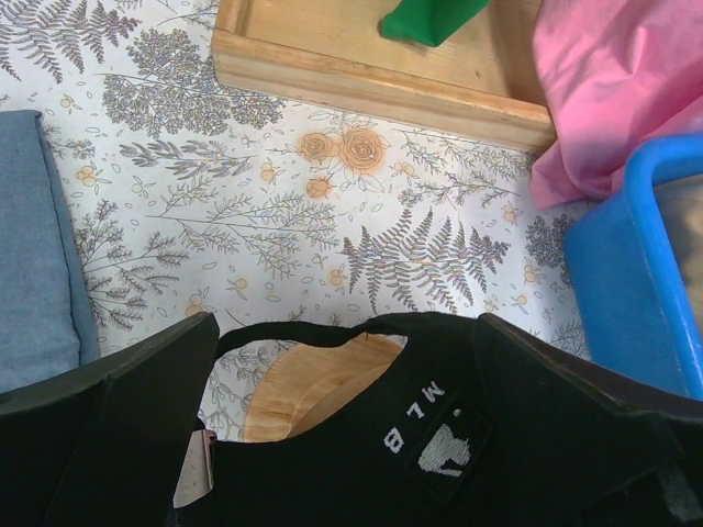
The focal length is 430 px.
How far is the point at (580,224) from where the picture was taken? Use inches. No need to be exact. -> That's 15 in.
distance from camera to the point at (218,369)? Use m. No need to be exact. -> The point at (218,369) sits about 0.33 m away.
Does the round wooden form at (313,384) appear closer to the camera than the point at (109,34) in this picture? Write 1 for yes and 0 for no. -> 1
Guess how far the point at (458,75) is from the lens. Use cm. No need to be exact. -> I'd estimate 42 cm.
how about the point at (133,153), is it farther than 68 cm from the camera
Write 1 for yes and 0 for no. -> 0
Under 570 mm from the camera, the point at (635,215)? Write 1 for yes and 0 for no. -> 1
